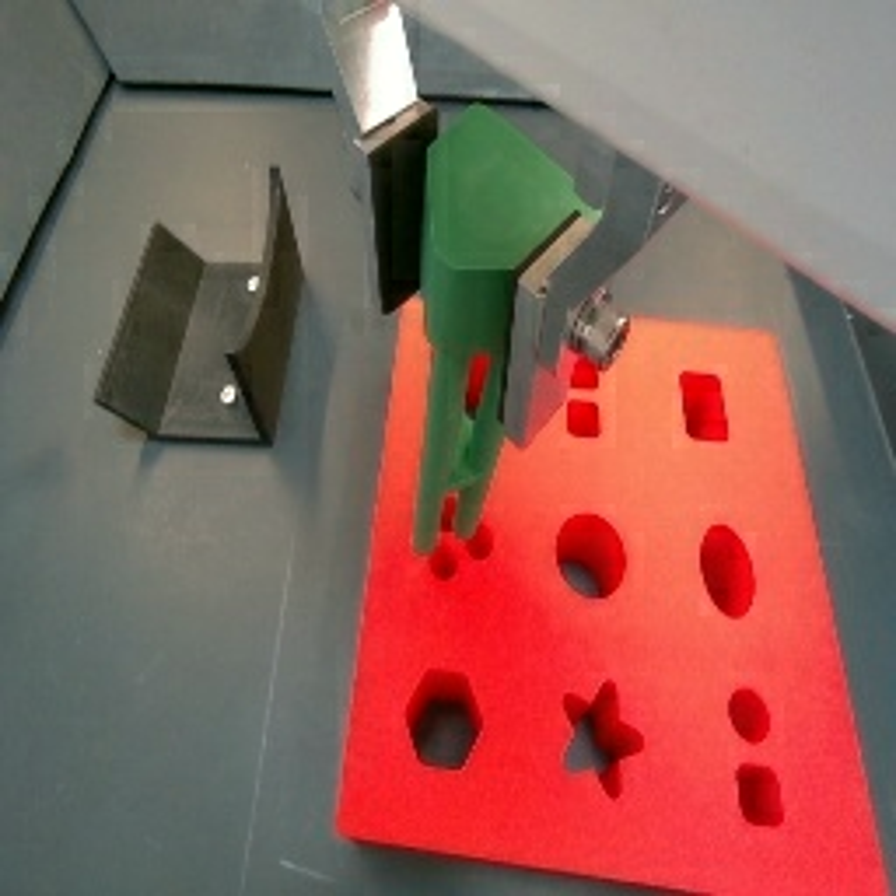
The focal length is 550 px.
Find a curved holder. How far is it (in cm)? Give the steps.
Location: (201, 351)
Edge pixels: (136, 288), (291, 316)
Apparent span = sqrt((291 - 136)^2 + (316 - 288)^2) = 158 px
Actual span: about 10.8 cm
Depth = focal length * actual span / apparent span = 550 * 10.8 / 158 = 37.6 cm
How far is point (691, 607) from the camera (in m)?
0.27
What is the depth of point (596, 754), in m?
0.28
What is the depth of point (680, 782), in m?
0.24
